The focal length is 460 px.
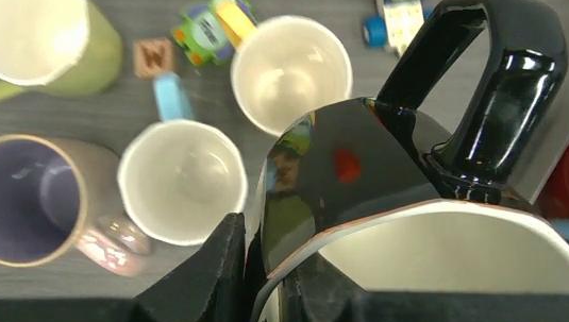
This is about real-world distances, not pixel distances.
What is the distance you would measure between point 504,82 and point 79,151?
0.293 meters

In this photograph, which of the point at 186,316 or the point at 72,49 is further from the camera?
the point at 72,49

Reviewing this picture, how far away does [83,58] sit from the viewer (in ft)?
0.984

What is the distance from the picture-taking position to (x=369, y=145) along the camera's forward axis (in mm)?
116

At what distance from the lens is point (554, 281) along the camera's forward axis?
0.103 m

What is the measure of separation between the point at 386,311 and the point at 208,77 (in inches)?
15.41

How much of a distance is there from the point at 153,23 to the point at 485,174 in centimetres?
37.0

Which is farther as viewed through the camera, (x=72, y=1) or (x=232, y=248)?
(x=72, y=1)

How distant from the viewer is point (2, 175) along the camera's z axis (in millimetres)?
321

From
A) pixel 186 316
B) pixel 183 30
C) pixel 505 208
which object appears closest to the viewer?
pixel 186 316

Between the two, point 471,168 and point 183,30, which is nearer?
point 471,168

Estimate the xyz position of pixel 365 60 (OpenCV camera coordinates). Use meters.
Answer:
(0.071, -0.090, 0.414)

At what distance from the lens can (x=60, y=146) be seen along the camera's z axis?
29.2 cm

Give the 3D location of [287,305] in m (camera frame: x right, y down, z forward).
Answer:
(0.000, 0.025, 0.080)

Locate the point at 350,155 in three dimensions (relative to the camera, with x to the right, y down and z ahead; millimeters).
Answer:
(16, -1, 113)

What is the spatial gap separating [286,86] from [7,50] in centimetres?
21.4

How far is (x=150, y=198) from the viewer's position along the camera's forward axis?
317mm

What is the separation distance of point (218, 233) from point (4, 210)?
27.4 cm

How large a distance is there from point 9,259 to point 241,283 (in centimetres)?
24.1

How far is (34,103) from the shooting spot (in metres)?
0.402

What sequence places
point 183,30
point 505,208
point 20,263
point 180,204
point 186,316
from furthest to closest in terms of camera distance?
point 183,30, point 180,204, point 20,263, point 505,208, point 186,316

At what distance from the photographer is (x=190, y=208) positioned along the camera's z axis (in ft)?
1.179

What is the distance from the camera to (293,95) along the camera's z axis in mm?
403
